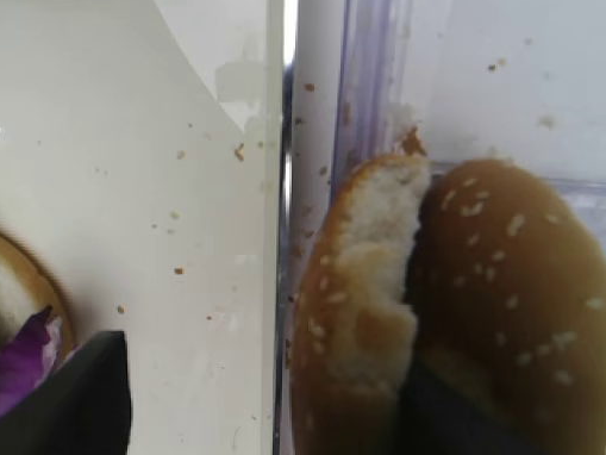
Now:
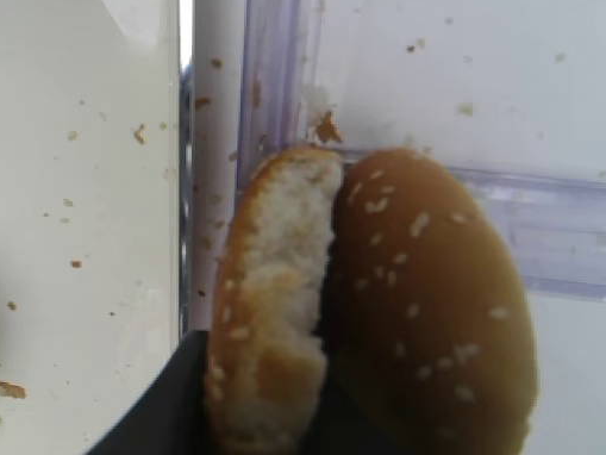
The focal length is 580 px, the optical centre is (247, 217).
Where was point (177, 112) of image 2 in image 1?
[278, 128]
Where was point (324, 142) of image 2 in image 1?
[409, 155]
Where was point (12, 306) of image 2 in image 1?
[121, 310]
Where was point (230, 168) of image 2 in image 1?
[320, 181]
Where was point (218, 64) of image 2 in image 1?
[311, 88]
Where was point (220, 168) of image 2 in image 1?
[311, 182]
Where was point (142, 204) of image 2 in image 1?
[240, 215]
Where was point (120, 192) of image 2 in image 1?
[221, 205]
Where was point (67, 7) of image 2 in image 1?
[181, 43]
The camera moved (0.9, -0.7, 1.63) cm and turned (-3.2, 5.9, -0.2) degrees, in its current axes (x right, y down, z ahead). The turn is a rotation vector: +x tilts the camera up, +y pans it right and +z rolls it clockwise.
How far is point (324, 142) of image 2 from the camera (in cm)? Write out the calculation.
Match in image 1: (409, 155)
Lens distortion: small
Corrected for the turn = (409, 155) rotated by (3.2, -5.9, 0.2) degrees = (347, 124)
Disparity in x = 347 - 324 = 23 px
Pixels from centre = 347 - 247 = 100 px
Depth = (focal length * move right - pixels from centre * move ahead) / disparity = (580 * 0.9 - 100 * 1.63) / 23 = (522 - 163) / 23 = 359 / 23 = 15.6 cm
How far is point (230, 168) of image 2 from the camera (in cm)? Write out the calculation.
Match in image 1: (320, 181)
Lens distortion: small
Corrected for the turn = (320, 181) rotated by (3.2, -5.9, 0.2) degrees = (260, 149)
Disparity in x = 260 - 230 = 30 px
Pixels from centre = 260 - 247 = 13 px
Depth = (focal length * move right - pixels from centre * move ahead) / disparity = (580 * 0.9 - 13 * 1.63) / 30 = (522 - 21.19) / 30 = 500.81 / 30 = 16.7 cm
